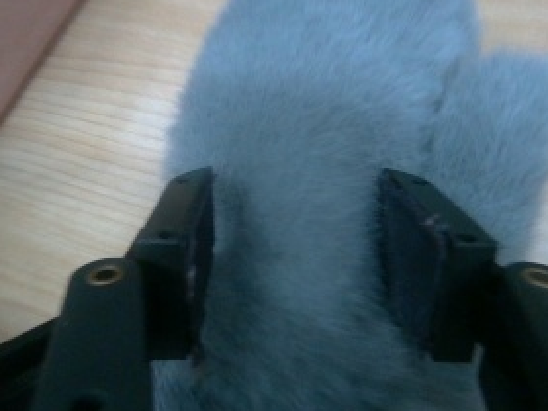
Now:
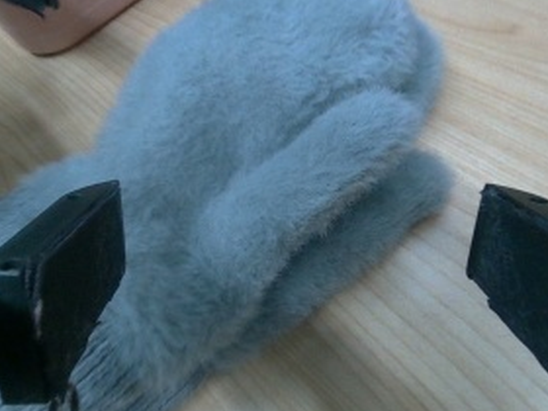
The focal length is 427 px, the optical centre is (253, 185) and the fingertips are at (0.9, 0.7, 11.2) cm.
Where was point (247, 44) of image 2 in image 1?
[329, 55]
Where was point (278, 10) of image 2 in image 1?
[333, 3]
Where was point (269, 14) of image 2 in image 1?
[326, 11]
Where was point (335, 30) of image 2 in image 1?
[408, 7]
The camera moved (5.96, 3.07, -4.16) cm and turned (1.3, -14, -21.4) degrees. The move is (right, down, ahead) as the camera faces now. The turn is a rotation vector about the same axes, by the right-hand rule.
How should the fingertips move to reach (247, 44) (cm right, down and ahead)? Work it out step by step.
In image 1: (329, 55)
Lens distortion: small
With the camera's turn undone = (329, 55) rotated by (-1.3, 14, 21.4) degrees = (487, 114)
Parallax in x = 487 − 247 = 240 px
Pixels from centre = 487 − 253 = 234 px
Depth = (focal length × move right − pixels from centre × move ahead) / parallax = (427 × 5.96 − 234 × (-4.16)) / 240 = (2544.92 − (-973.44)) / 240 = 3518.36 / 240 = 14.7 cm
Right of the camera = (x − centre x) × depth / focal length = (247 − 253) × 14.7 / 427 = -0.2 cm
Down from the camera = (y − centre y) × depth / focal length = (44 − 185) × 14.7 / 427 = -4.9 cm
Offset = (right, down, depth) − fingertips = (-0.2, -4.9, 14.7) − (0.9, 0.7, 11.2) = (-1.1, -5.6, 3.5) cm
Would the fingertips close on that exact spot? no
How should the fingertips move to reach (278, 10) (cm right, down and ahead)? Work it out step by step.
In image 1: (333, 3)
Lens distortion: small
With the camera's turn undone = (333, 3) rotated by (-1.3, 14, 21.4) degrees = (512, 62)
Parallax in x = 512 − 278 = 234 px
Pixels from centre = 512 − 253 = 259 px
Depth = (focal length × move right − pixels from centre × move ahead) / parallax = (427 × 5.96 − 259 × (-4.16)) / 234 = (2544.92 − (-1077.44)) / 234 = 3622.36 / 234 = 15.5 cm
Right of the camera = (x − centre x) × depth / focal length = (278 − 253) × 15.5 / 427 = 0.9 cm
Down from the camera = (y − centre y) × depth / focal length = (10 − 185) × 15.5 / 427 = -6.4 cm
Offset = (right, down, depth) − fingertips = (0.9, -6.4, 15.5) − (0.9, 0.7, 11.2) = (0.0, -7.1, 4.3) cm
Would the fingertips close on that exact spot? no
